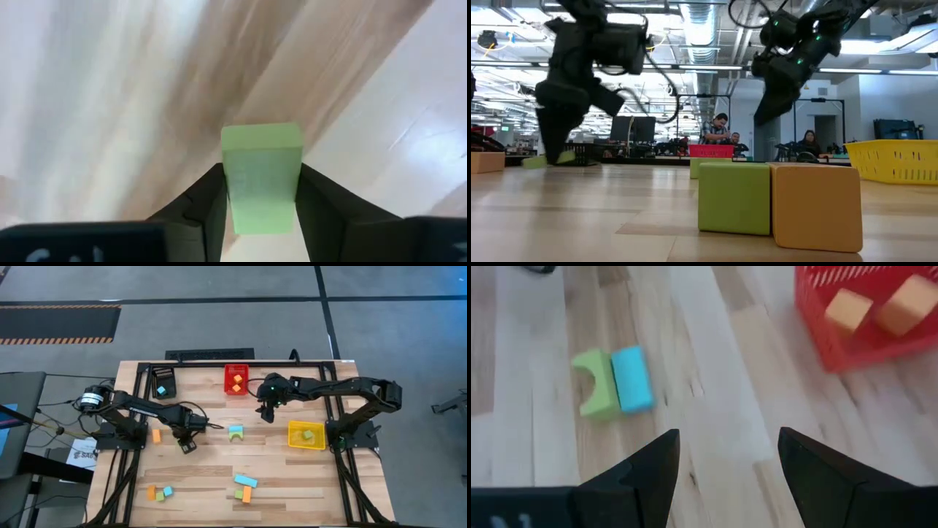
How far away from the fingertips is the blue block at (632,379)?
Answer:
5.6 in
